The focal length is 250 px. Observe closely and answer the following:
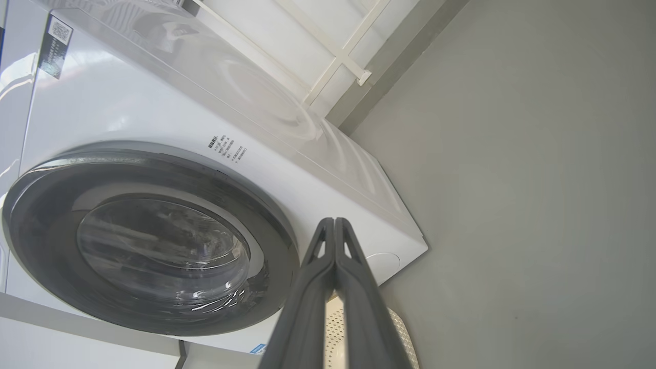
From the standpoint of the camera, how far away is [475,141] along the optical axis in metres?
0.640

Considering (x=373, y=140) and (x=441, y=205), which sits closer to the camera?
(x=441, y=205)

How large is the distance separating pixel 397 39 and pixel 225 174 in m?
1.157

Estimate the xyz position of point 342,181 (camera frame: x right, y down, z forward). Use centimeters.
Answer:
(3.3, -4.4, 49.6)

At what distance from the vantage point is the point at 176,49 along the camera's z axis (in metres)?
0.391

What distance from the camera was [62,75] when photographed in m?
0.286

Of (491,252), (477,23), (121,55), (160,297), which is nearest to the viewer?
(121,55)

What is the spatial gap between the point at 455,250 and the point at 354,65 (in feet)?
3.373

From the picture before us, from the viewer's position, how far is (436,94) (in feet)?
2.826

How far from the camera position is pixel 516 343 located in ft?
1.276

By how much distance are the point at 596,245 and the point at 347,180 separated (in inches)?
16.46

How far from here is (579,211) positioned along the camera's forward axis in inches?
15.80

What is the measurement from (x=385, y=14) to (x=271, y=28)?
21.46 inches

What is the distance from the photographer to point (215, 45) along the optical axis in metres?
0.564

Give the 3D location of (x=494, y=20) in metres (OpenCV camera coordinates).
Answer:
(0.555, -0.597, 0.796)

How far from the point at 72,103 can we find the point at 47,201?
5.94 inches

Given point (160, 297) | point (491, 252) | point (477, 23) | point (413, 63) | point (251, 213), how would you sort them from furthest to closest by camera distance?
point (413, 63), point (477, 23), point (160, 297), point (491, 252), point (251, 213)

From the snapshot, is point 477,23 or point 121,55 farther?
point 477,23

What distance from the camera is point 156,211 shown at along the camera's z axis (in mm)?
433

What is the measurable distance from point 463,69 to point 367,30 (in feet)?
1.868

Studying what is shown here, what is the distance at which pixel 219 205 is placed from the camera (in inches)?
15.37

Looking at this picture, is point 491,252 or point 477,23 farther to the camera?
point 477,23

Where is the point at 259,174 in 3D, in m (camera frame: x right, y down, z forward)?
(-0.105, -0.046, 0.402)
